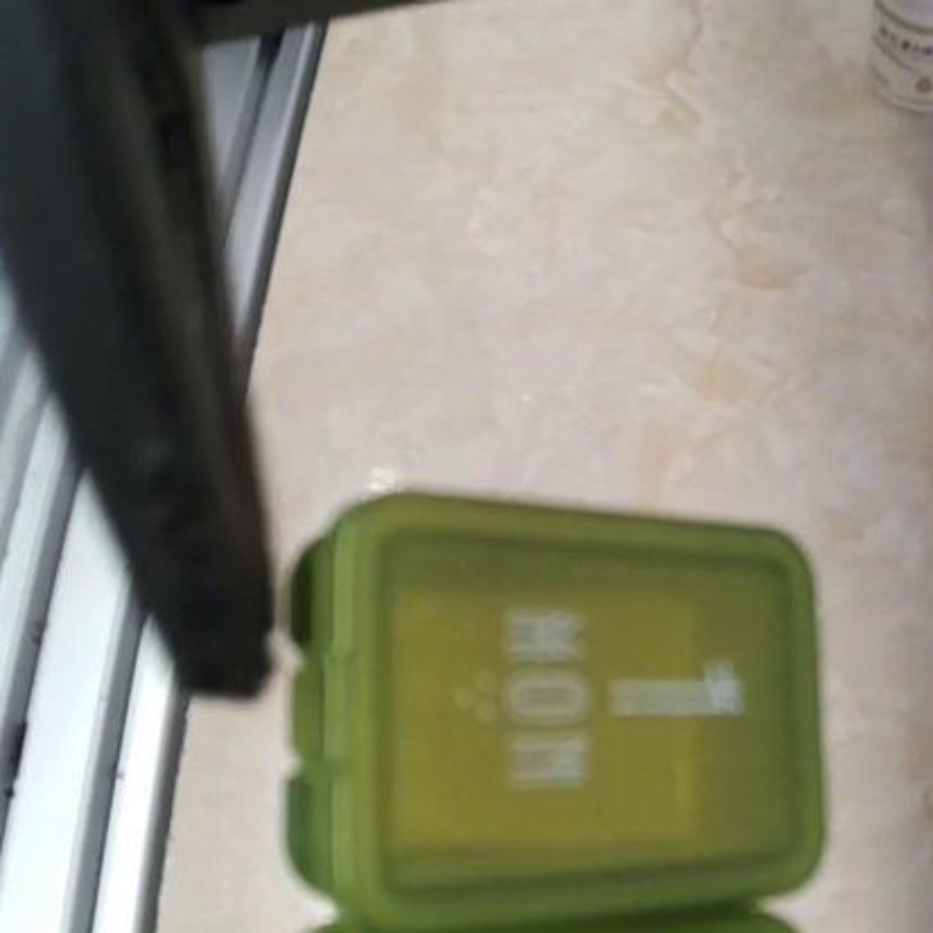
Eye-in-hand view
In the real world, how wide is the lid at (x=559, y=705)? Roughly is fine. Reply in plain English. -> Around 4 cm, I'd say.
